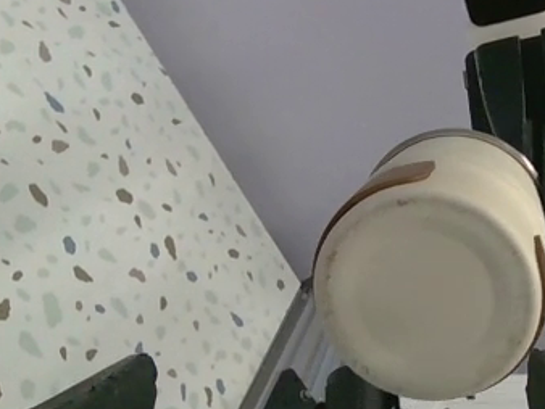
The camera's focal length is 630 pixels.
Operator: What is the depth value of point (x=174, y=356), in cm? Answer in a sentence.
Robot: From the lens, point (x=174, y=356) is about 58.0 cm away.
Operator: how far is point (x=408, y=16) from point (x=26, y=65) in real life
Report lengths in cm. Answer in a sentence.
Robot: Point (x=408, y=16) lies at a distance from point (x=26, y=65) of about 40.2 cm.
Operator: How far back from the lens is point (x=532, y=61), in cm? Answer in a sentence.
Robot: Point (x=532, y=61) appears at a camera distance of 27.7 cm.
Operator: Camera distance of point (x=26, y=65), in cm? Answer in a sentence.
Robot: The camera sees point (x=26, y=65) at a depth of 59.1 cm.
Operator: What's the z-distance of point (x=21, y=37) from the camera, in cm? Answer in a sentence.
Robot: The camera depth at point (x=21, y=37) is 60.1 cm.
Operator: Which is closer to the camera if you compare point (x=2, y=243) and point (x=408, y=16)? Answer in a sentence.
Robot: Comparing point (x=2, y=243) and point (x=408, y=16), the smaller distance from the camera belongs to point (x=2, y=243).
